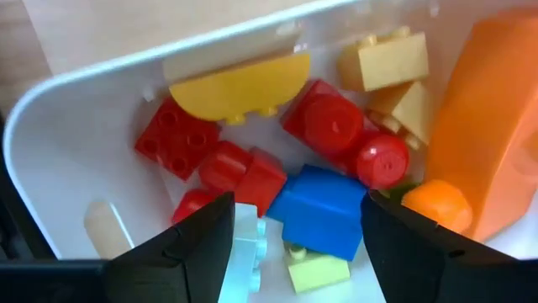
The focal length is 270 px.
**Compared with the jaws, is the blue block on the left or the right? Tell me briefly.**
Looks like right.

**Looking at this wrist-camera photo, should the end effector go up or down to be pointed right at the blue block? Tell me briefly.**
That's a move down.

